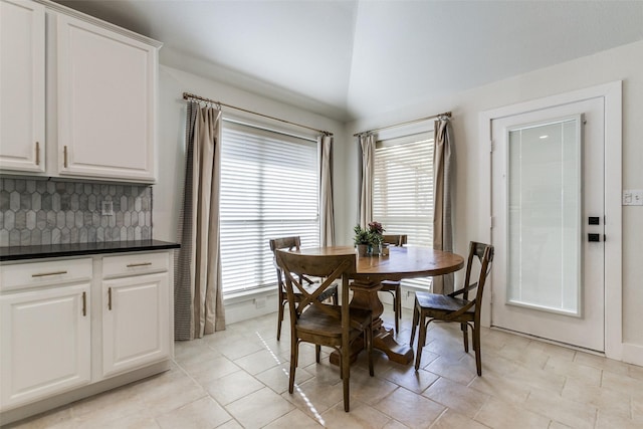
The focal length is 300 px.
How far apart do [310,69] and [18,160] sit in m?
2.61

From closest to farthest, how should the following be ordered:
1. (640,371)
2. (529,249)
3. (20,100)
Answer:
(20,100)
(640,371)
(529,249)

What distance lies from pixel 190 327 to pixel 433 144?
3224 millimetres

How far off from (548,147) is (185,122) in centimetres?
347

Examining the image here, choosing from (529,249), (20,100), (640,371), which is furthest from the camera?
(529,249)

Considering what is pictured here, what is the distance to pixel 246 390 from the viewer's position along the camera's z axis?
6.51ft

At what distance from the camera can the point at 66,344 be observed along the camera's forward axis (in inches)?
70.4

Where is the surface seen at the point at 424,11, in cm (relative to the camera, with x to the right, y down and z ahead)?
(91, -179, 261)

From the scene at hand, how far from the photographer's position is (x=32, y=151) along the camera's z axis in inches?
72.8

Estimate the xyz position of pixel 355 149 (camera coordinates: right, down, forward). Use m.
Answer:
(0.49, -0.96, 4.34)

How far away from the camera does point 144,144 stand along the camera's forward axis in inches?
90.5

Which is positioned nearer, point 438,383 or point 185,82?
point 438,383

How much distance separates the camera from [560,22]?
2383 mm

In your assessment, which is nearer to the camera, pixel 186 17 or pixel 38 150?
pixel 38 150

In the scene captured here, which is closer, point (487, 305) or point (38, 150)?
point (38, 150)

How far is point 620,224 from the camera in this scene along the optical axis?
240cm

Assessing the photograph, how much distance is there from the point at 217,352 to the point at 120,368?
74cm

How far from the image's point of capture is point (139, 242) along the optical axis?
7.64 ft

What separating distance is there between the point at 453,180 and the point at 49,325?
3633mm

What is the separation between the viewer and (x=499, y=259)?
304cm

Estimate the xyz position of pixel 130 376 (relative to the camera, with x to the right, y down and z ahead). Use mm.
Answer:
(-1341, 1133, 2076)

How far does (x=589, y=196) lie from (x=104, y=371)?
155 inches

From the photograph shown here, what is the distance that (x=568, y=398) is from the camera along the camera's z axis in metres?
1.88
